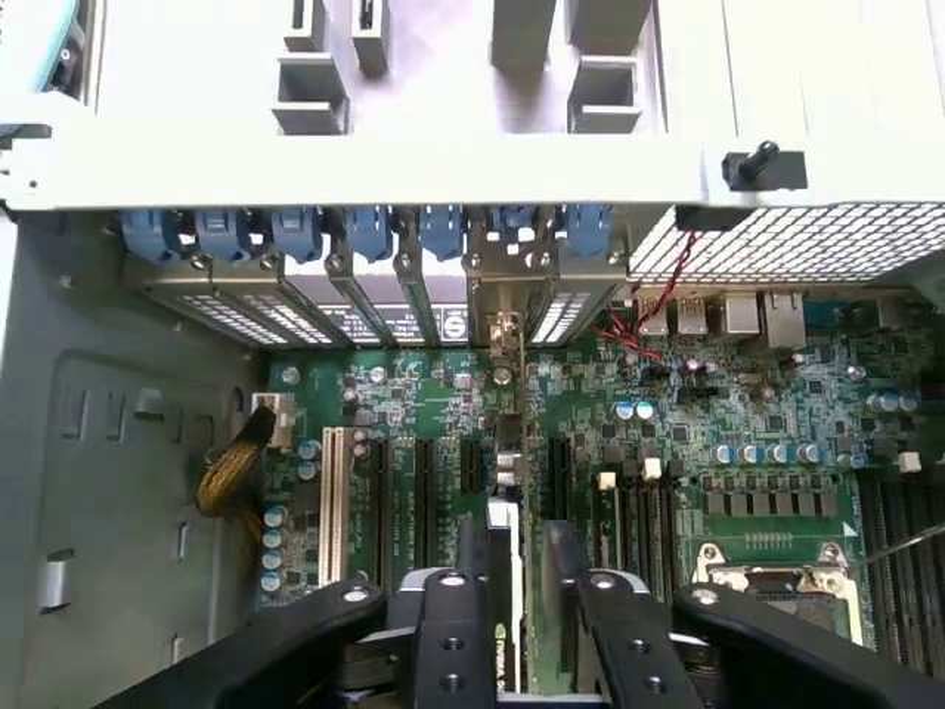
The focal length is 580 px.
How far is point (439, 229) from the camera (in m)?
0.16
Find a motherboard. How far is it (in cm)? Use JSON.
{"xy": [716, 461], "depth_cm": 26.6}
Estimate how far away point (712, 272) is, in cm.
23.0
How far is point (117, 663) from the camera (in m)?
0.17
